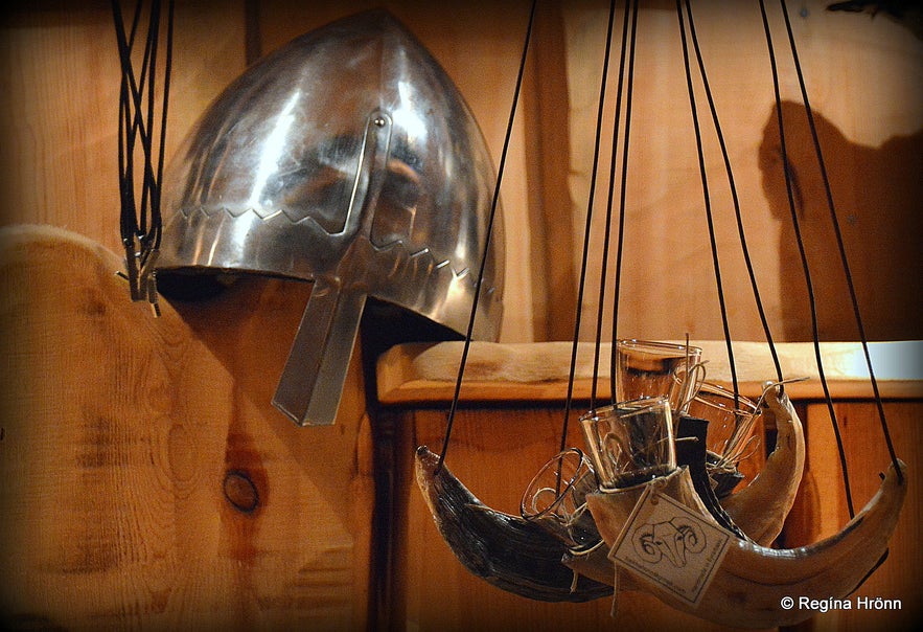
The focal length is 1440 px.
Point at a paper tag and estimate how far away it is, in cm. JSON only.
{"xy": [671, 546], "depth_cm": 73.1}
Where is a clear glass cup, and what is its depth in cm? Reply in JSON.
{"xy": [563, 499], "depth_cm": 83.9}
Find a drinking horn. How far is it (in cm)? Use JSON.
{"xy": [500, 540], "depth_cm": 80.7}
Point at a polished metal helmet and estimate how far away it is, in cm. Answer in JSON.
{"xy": [342, 196], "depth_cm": 105.1}
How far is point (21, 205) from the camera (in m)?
1.240
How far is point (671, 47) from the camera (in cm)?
132.5
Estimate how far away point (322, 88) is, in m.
1.112
